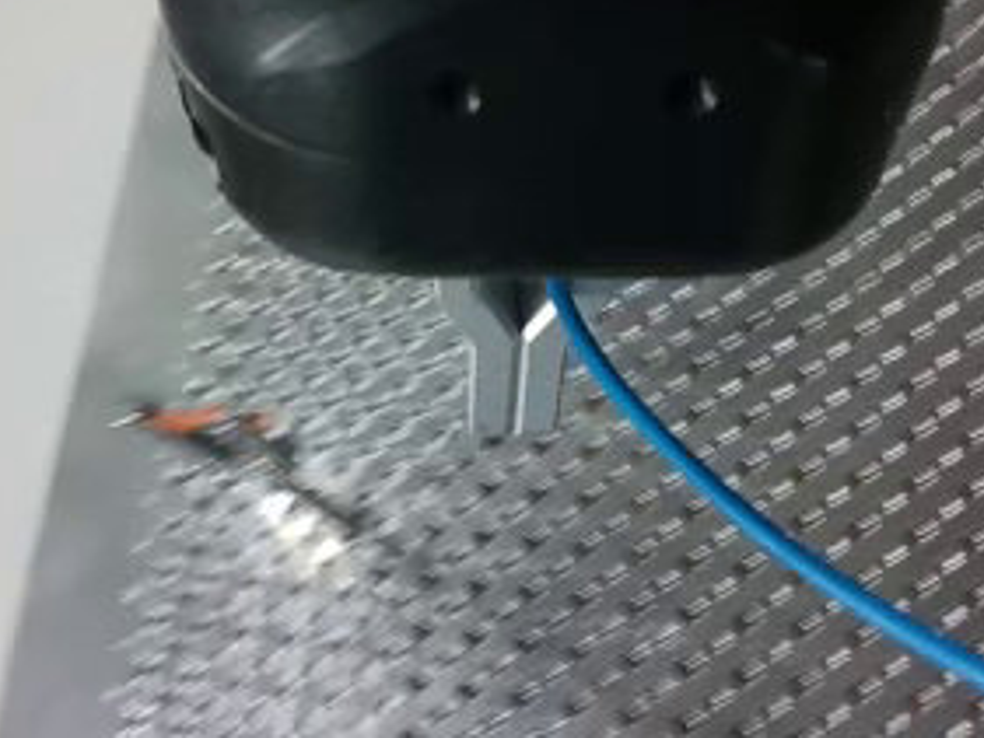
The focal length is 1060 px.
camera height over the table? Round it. It's 42 centimeters up.
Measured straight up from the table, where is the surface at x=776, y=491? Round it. It's 0 centimeters up.
